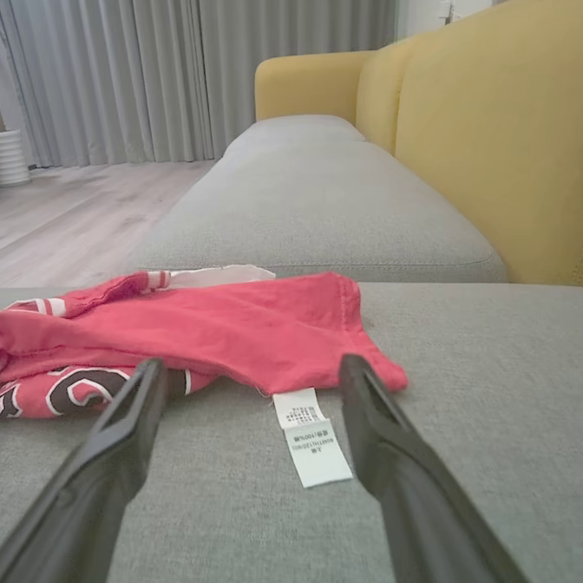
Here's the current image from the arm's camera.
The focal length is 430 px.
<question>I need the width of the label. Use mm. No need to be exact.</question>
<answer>27</answer>
